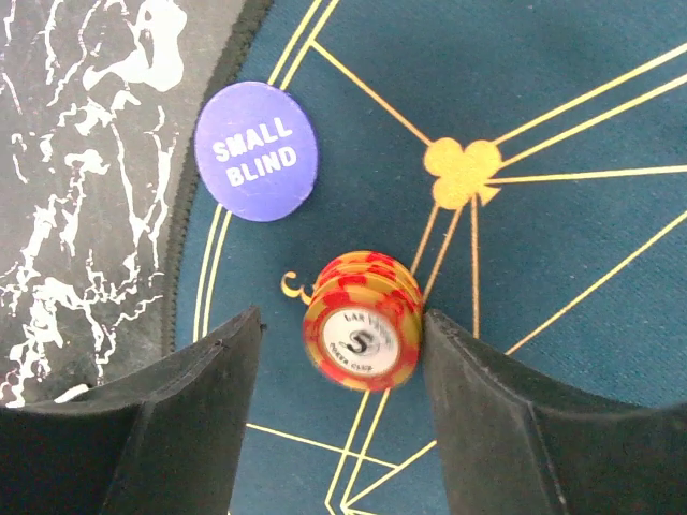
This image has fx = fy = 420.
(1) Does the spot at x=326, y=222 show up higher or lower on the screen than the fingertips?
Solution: In the camera image, the spot at x=326, y=222 appears higher than the fingertips.
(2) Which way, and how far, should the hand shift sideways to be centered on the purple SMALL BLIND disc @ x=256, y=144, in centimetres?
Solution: Maybe 2.9 cm to the left.
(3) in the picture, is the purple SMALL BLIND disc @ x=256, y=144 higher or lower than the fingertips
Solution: The purple SMALL BLIND disc @ x=256, y=144 is higher in the picture.
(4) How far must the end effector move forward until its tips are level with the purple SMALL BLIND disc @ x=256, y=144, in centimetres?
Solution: Roughly 4.4 cm ahead of the tips.
